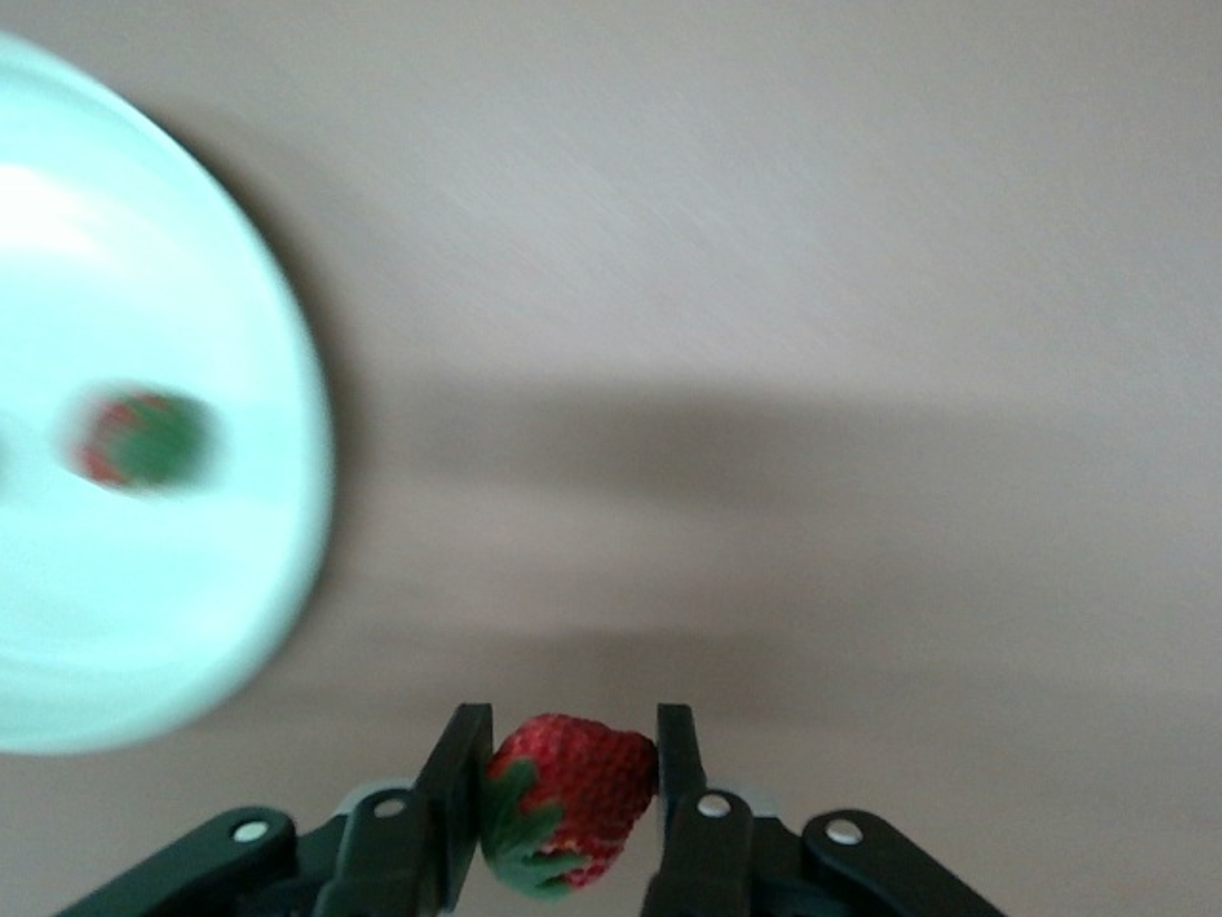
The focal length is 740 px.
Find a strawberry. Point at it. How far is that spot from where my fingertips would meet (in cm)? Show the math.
Where the fingertips would meet: pixel (570, 746), depth ≈ 16.4 cm
Strawberry: pixel (566, 797), depth ≈ 13.0 cm
Forward = object depth - fingertip depth = 13.0 - 16.4 = -3.4 cm
Right of the fingertips ≈ 0.1 cm
Down from the fingertips ≈ -0.4 cm
Distance = √(forward² + right² + down²) = √((-3.4)² + 0.1² + (-0.4)²) = 3.4 cm
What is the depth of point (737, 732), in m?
0.233
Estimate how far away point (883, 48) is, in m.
0.195
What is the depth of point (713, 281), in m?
0.208
